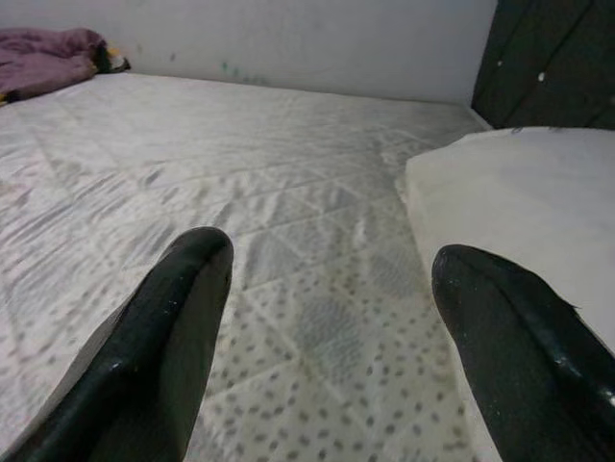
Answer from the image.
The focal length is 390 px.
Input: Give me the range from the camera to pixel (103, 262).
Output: ~441mm.
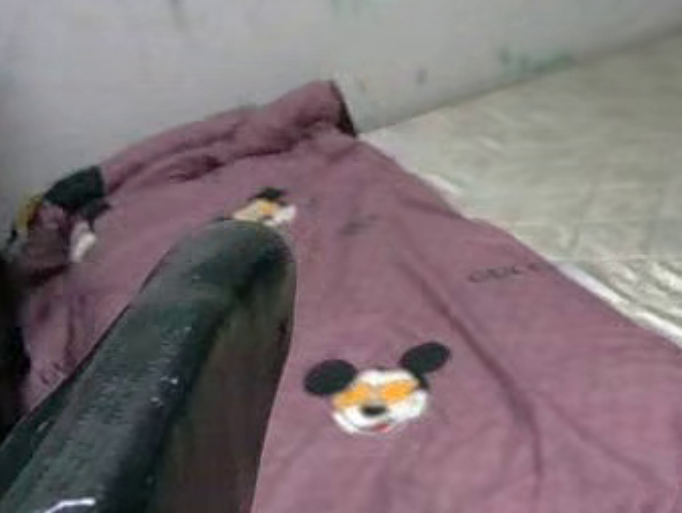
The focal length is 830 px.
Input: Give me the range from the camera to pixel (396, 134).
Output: ~1448mm.
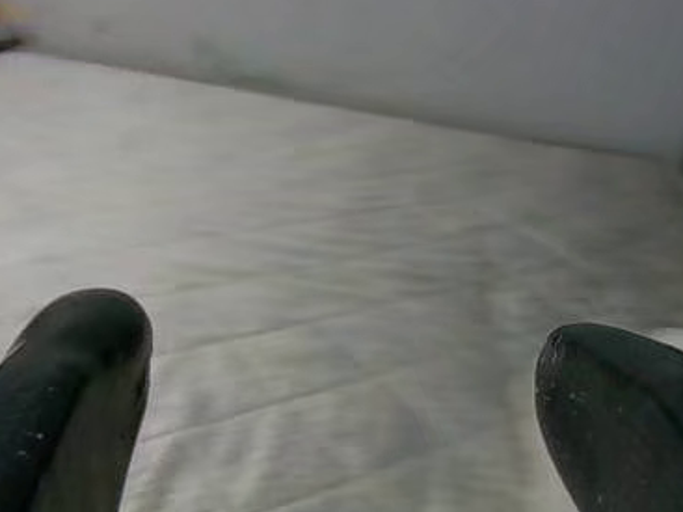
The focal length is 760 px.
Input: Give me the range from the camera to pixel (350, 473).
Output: ~563mm.
